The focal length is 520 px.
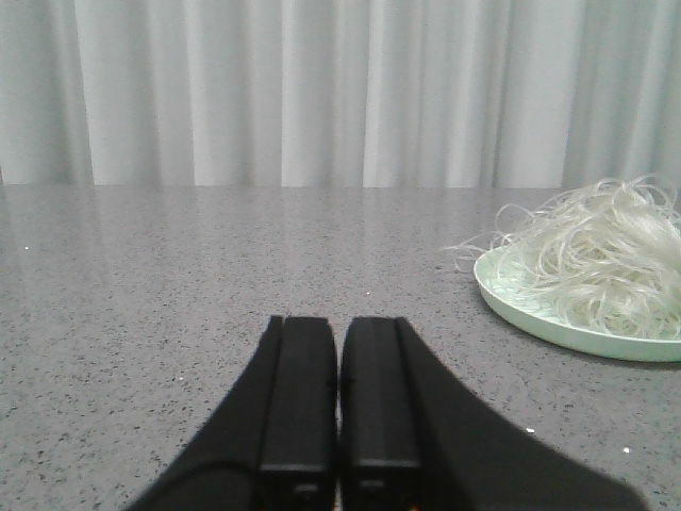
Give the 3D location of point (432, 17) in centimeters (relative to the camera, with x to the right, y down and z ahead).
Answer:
(12.6, -29.5, 72.4)

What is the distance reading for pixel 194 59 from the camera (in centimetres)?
73.4

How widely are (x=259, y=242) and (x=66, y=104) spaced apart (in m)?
0.45

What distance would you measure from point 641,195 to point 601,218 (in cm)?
3.6

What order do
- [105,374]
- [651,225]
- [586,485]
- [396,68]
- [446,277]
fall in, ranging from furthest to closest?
1. [396,68]
2. [446,277]
3. [651,225]
4. [105,374]
5. [586,485]

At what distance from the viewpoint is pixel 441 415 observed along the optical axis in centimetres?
7.7

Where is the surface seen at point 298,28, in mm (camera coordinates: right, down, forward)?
(-59, -280, 722)

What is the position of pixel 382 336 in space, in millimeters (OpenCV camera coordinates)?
(9, 22, 108)

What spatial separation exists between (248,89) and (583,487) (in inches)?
30.01

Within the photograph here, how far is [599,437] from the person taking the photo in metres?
0.26

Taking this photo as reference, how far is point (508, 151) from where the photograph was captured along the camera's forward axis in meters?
0.81

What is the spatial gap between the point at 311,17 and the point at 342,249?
374mm

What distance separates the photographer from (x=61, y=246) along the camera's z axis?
52.9 centimetres

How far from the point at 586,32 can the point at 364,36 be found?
0.32 metres

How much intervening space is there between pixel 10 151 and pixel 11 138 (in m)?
0.02

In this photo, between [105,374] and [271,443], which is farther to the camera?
[105,374]

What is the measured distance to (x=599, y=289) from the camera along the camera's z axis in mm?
341

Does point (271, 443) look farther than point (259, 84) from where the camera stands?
No

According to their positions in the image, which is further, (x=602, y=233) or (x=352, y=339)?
(x=602, y=233)

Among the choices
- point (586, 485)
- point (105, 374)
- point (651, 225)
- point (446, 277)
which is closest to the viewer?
point (586, 485)

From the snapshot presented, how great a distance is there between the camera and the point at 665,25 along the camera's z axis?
0.73 meters

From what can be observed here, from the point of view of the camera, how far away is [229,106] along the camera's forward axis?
2.526ft

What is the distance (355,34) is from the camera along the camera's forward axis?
0.73 metres
